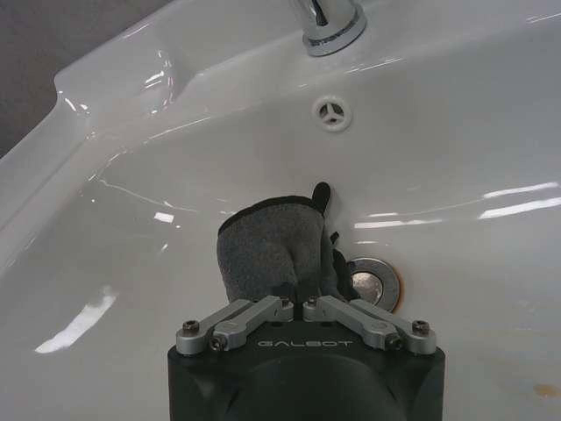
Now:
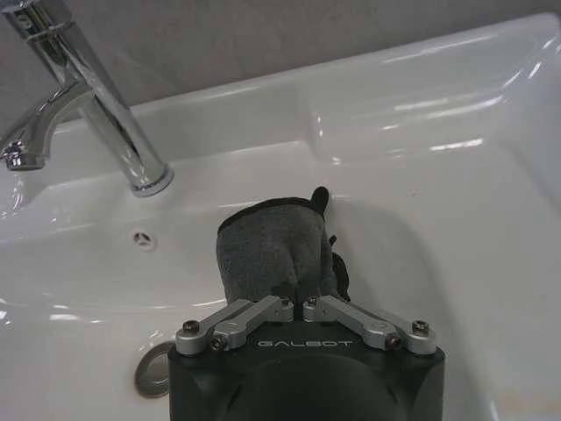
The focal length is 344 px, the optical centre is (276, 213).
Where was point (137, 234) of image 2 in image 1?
[324, 106]
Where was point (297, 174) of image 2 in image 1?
out of view
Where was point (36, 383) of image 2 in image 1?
[211, 293]
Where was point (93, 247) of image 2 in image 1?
[261, 134]
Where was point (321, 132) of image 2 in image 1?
out of view
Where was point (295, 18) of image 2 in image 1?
out of view
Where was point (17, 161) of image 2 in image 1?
out of view
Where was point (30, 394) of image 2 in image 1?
[206, 303]
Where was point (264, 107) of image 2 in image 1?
out of view
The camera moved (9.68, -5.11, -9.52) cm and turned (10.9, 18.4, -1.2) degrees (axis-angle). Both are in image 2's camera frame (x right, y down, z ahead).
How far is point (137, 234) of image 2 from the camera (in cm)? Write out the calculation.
Same point in image 1: (324, 106)
Lens distortion: small
Corrected for the turn = (324, 106) rotated by (-10.9, -18.4, 1.2) degrees = (214, 174)
Parallax in x = 214 - 137 = 77 px
Pixels from centre = 214 - 276 = -62 px
Depth = (focal length * move right - pixels from centre * move ahead) / parallax = (344 * 9.68 - (-62) * (-9.52)) / 77 = (3329.92 - 590.24) / 77 = 2739.68 / 77 = 35.6 cm
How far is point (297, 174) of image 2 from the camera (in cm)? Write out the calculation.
Same point in image 1: out of view, so can't triangulate
Estimated depth ≈ 33.4 cm
